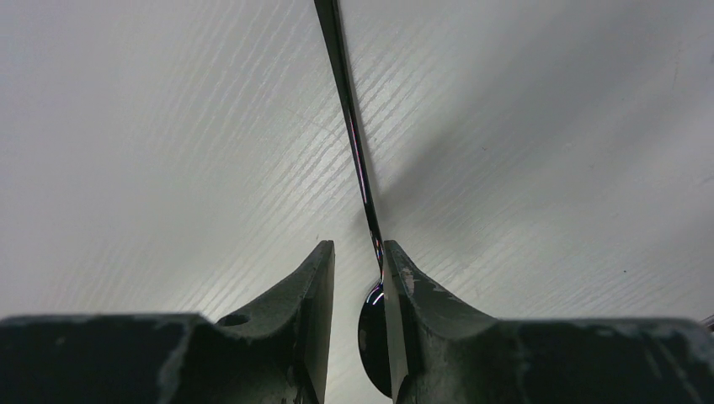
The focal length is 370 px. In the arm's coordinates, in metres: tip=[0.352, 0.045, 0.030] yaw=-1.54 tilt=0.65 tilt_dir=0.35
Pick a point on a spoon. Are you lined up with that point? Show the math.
Spoon: pixel (354, 143)
Going straight down, the gripper lands at: (367, 233)
Error right in the picture ~ -0.005 m
Error up in the picture ~ 0.040 m
Picture right, in the arm's axes = (cos(yaw), sin(yaw)) = (cos(-1.54), sin(-1.54)) = (0.031, -1.000)
Picture up, in the arm's axes = (-sin(yaw), cos(yaw)) = (1.000, 0.031)
Move = error right * picture right + error up * picture up = -0.005 * (0.031, -1.000) + 0.040 * (1.000, 0.031) = (0.040, 0.006) m
New position = tip + move = (0.352, 0.045) + (0.040, 0.006) = (0.392, 0.051) m
Length of the move = sqrt(0.040**2 + 0.006**2) = 0.040 m
Lined up (within 0.02 m)? 0.040 >= 0.02, so no
